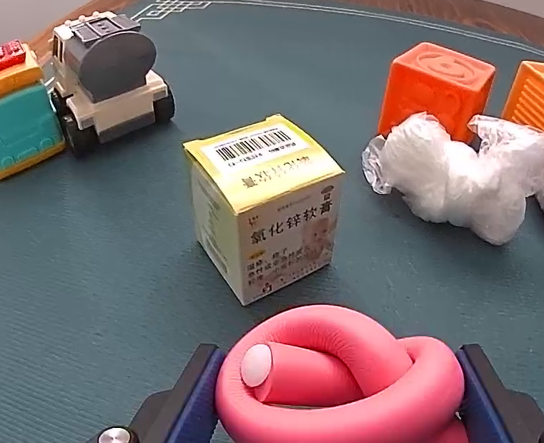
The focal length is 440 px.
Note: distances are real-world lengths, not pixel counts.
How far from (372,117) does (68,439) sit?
0.854ft

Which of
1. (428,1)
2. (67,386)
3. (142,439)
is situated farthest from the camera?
(428,1)

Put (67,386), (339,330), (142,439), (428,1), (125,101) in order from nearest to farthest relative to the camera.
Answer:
(142,439) → (339,330) → (67,386) → (125,101) → (428,1)

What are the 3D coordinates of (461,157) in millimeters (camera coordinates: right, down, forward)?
(85, -30, 186)

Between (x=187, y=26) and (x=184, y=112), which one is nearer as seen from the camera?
(x=184, y=112)

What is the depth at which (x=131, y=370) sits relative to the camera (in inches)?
6.09

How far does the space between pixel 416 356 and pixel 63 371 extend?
13.2cm

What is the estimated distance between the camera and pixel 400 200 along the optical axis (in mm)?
227

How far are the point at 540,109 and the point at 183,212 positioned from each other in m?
0.237

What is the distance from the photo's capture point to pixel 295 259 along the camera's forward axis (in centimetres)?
17.5

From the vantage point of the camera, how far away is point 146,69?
0.238 metres

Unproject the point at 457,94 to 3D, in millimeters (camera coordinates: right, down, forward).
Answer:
(101, -72, 224)

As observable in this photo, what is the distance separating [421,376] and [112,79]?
0.712ft

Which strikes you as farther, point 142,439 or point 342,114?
point 342,114

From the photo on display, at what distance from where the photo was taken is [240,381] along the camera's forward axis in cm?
10.6

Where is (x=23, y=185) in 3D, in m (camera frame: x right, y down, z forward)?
(-0.151, -0.022, 0.235)

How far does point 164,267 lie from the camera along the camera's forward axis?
0.630 feet

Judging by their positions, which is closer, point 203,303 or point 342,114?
point 203,303

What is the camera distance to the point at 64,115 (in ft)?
0.807

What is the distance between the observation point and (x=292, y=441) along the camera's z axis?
0.289ft

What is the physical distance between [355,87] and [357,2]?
27.2 centimetres

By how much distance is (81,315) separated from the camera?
172mm

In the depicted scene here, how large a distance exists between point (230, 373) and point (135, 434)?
1.35 inches
